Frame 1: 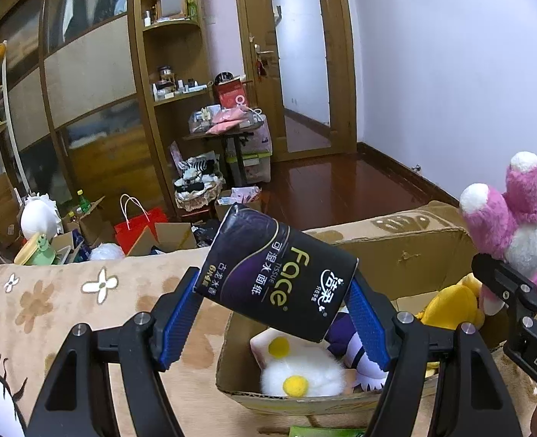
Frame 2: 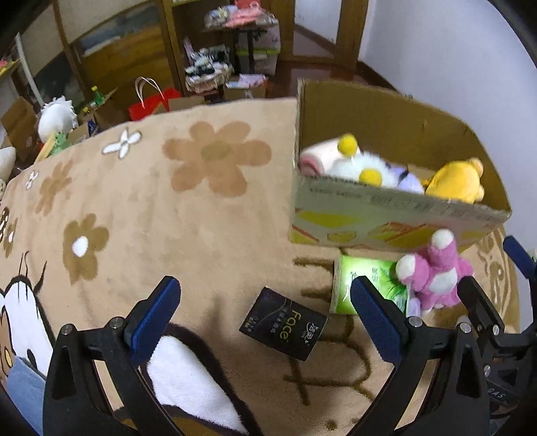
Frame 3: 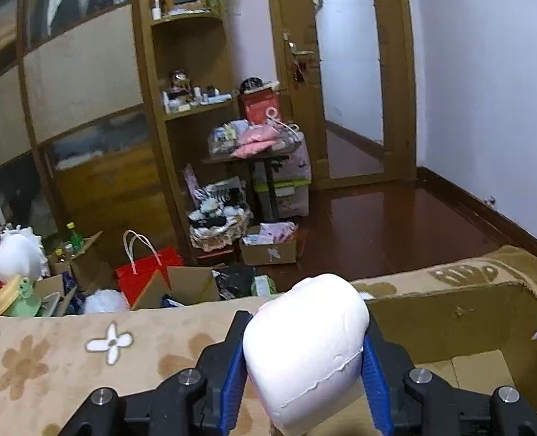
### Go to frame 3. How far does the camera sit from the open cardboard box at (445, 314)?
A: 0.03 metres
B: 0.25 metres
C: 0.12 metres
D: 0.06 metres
B

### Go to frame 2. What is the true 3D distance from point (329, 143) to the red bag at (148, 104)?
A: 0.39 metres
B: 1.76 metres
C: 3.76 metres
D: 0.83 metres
D

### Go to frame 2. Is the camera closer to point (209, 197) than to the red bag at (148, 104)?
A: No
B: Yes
B

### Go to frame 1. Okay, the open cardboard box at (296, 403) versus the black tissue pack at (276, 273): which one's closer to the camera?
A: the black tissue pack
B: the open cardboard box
A

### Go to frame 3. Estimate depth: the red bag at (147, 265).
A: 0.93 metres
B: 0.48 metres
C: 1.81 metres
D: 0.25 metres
A

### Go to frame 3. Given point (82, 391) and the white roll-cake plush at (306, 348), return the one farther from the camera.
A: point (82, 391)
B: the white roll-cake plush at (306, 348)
A

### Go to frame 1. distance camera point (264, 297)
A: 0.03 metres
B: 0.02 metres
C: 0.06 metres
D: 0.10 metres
D

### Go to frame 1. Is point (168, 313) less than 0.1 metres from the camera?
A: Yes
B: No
A

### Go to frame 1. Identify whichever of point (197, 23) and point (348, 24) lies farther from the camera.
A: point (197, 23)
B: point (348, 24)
B

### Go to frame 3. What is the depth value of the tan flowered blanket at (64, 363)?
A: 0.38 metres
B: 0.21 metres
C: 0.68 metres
A

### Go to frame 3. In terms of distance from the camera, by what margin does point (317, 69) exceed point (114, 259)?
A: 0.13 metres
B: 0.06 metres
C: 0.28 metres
C

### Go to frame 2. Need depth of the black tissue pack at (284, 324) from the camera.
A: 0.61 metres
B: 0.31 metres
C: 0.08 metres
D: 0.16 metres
D

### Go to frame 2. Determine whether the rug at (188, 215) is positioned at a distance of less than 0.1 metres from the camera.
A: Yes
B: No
B

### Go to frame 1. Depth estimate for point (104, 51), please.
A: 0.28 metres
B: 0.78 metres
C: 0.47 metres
B

